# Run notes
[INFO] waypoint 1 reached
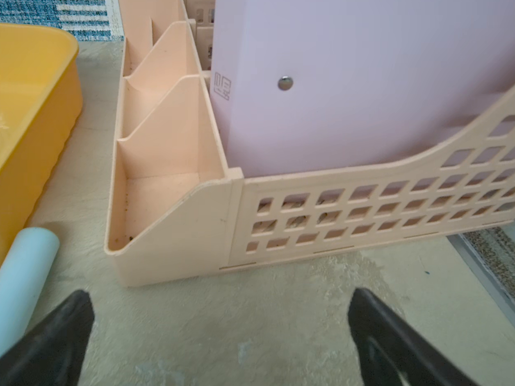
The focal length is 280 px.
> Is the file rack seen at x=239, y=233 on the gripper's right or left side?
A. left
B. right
B.
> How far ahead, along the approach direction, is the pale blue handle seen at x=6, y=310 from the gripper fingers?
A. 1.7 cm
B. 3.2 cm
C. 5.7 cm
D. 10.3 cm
B.
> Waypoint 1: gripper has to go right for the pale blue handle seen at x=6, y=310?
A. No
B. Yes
A.
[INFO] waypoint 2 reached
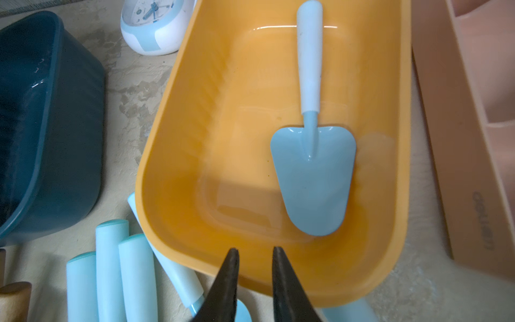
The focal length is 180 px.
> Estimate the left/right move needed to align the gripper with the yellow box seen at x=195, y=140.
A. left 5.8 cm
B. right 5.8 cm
A.
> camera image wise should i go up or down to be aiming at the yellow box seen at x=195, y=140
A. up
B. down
A.
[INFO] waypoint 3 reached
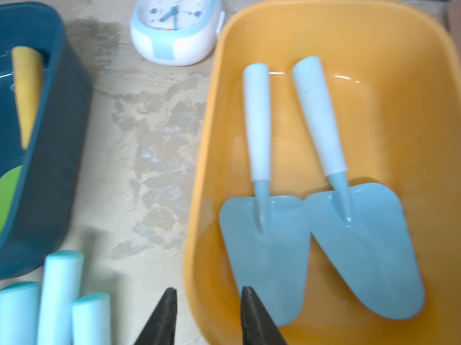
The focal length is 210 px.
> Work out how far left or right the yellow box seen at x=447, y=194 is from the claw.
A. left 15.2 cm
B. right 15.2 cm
B.
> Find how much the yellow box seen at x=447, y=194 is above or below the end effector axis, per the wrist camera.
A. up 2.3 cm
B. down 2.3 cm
A.
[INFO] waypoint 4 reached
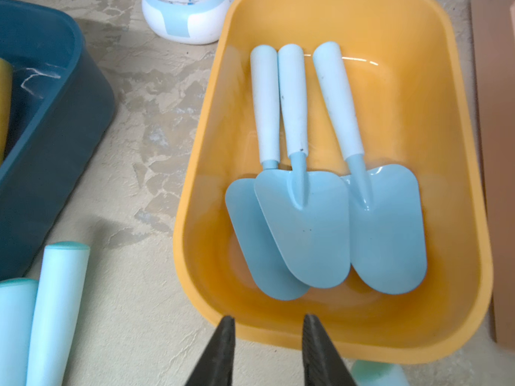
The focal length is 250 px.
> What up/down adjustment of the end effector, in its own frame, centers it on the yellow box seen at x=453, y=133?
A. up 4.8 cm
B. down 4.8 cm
A.
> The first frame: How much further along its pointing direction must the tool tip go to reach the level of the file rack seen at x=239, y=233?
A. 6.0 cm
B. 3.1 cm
A.
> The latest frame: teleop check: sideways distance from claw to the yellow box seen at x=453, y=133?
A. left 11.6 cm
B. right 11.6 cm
B.
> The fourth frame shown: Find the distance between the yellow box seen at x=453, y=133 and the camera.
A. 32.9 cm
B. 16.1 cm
B.
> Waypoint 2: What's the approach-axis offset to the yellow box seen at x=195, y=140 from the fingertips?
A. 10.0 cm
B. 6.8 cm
A.
